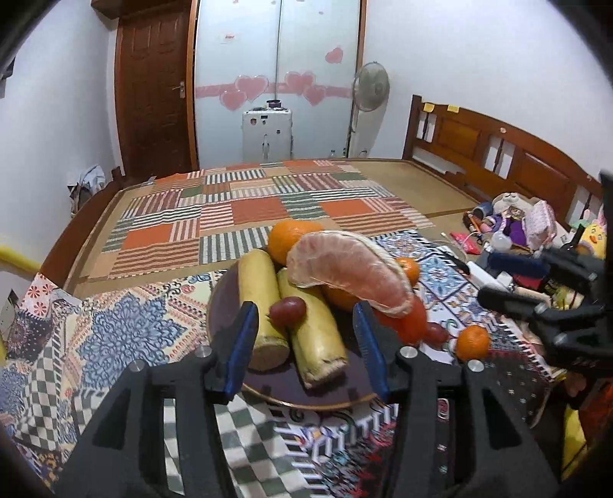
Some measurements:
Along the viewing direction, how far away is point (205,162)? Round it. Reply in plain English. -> The distance from the camera to point (205,162) is 182 centimetres.
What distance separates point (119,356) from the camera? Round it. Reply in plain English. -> In camera coordinates, point (119,356) has a depth of 15 centimetres.
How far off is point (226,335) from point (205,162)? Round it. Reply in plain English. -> Measured in 3D, the distance from point (205,162) to point (226,335) is 208 centimetres.
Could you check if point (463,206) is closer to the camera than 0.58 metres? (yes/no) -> no
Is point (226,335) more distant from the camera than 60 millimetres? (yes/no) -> yes
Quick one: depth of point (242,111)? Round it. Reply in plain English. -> The distance from the camera to point (242,111) is 169 centimetres.
